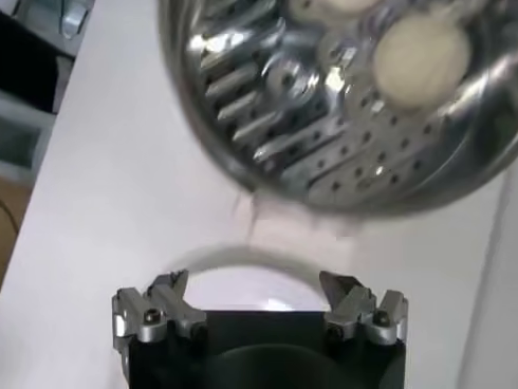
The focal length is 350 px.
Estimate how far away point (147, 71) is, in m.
0.47
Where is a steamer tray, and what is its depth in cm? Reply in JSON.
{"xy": [319, 148], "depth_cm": 31.2}
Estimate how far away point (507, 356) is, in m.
0.44
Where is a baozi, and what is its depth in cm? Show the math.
Location: (422, 61)
Edges: (388, 31), (453, 89)
Span in pixels = sqrt((453 - 388)^2 + (89 - 31)^2) = 87 px
Real span ≈ 7.3 cm
Depth = focal length * real span / span in pixels = 350 * 7.3 / 87 = 29.4 cm
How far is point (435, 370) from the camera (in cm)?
44.3
